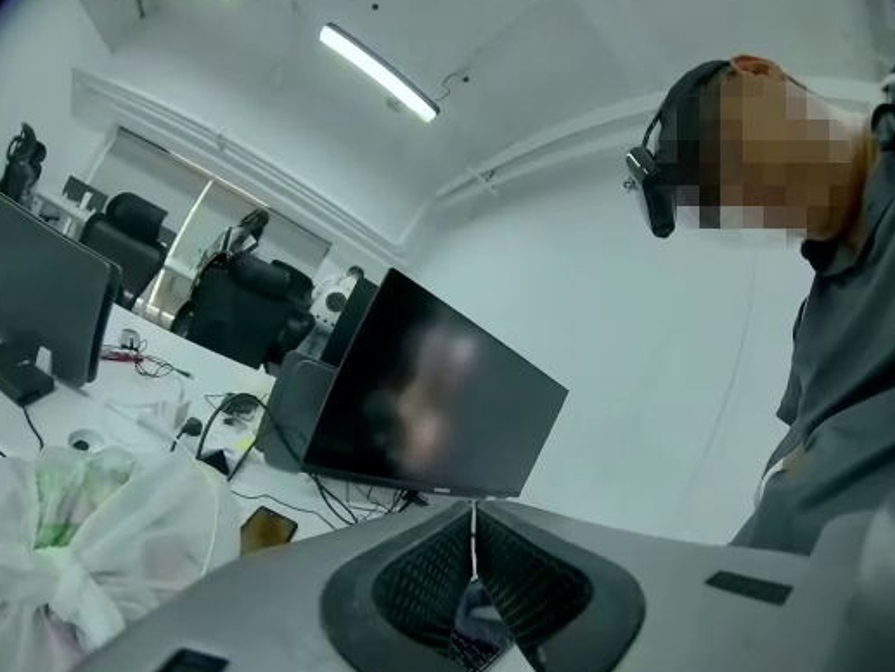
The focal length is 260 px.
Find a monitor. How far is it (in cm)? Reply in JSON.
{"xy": [431, 404], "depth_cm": 49.0}
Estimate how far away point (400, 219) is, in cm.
278.3
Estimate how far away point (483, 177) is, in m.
2.202
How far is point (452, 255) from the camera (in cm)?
257.1
